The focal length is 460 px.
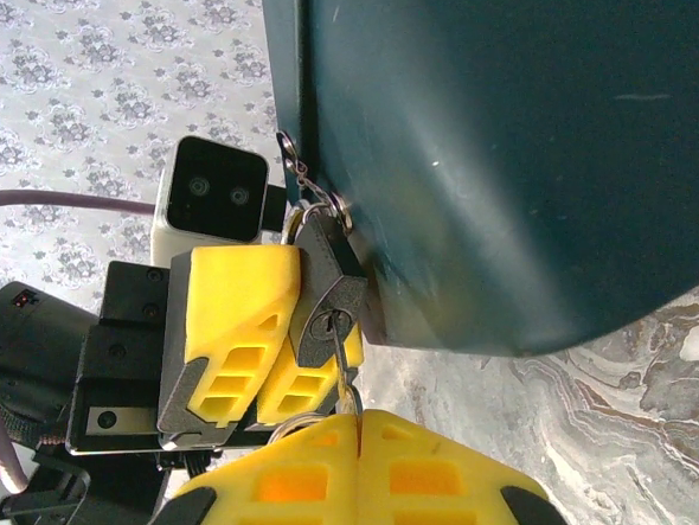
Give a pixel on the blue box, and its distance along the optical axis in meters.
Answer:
[506,155], 0.050 meters

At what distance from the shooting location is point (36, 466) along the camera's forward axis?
0.231 meters

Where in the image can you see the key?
(350,375)

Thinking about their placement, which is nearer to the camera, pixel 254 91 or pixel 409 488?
pixel 409 488

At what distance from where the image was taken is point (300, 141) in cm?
12.1

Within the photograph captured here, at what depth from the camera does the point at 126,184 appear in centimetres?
64.0

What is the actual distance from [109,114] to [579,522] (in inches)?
27.22

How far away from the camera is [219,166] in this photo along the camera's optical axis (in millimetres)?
202

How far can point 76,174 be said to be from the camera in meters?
0.626

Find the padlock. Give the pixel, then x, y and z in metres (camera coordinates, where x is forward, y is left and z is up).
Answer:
(328, 288), at (0.111, 0.005, -0.006)

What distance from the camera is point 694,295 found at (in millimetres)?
162

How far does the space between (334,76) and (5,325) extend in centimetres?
20.9

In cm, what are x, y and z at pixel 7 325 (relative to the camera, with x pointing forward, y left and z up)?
(20.8, 15.5, -2.8)

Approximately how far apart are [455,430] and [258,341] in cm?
19.5

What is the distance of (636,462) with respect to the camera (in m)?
0.164

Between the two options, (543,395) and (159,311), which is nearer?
(159,311)

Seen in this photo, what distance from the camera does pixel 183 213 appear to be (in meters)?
0.196

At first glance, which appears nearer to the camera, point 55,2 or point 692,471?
point 692,471

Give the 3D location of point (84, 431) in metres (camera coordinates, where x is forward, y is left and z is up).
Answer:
(0.157, 0.090, -0.058)

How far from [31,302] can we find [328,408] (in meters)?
0.160
